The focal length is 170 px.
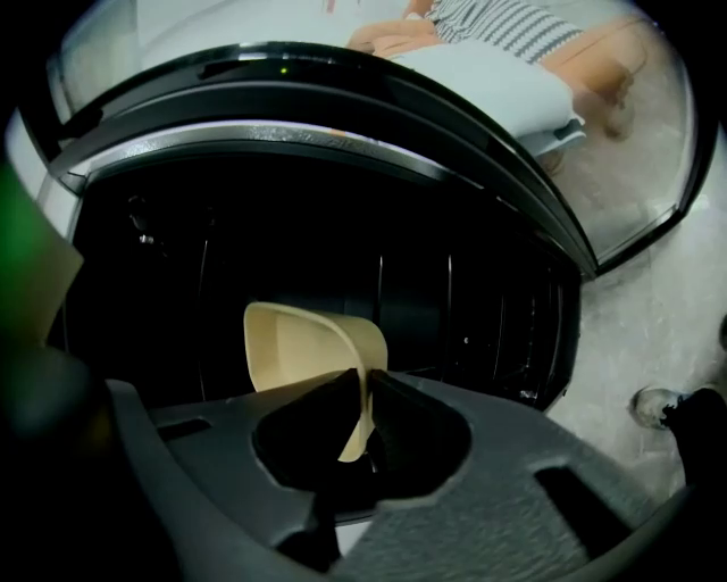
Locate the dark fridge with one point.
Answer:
[454, 297]

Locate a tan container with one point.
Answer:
[301,348]

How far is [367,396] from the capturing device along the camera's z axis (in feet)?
0.33
